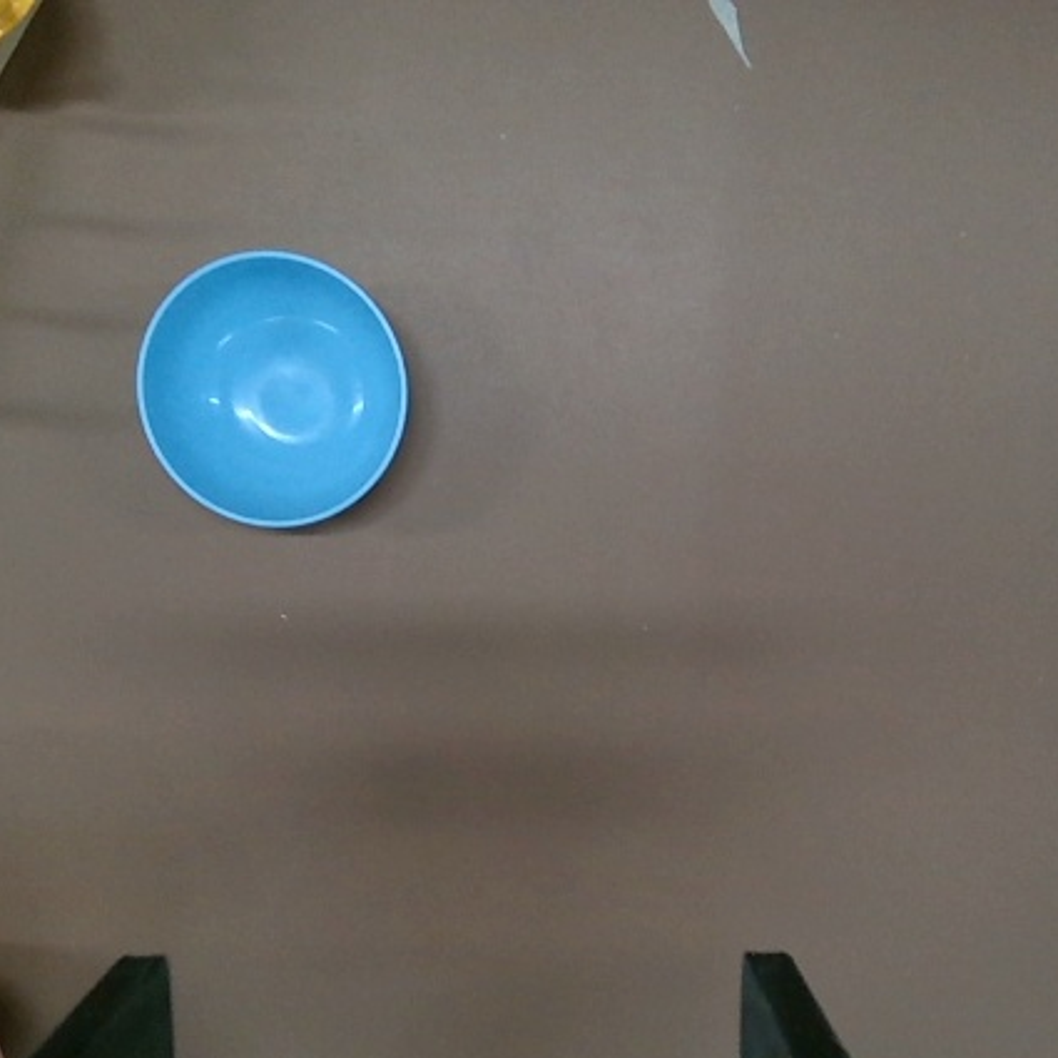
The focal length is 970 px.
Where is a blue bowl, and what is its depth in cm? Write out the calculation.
Location: (272, 374)
Edge pixels: (272, 252), (272, 526)
Span in the image = 526 - 252 = 274 px
Real span ≈ 13.6 cm
Depth = focal length * real span / span in the image = 970 * 13.6 / 274 = 48.1 cm
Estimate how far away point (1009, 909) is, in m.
0.589
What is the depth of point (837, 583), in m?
0.552
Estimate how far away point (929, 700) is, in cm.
56.5
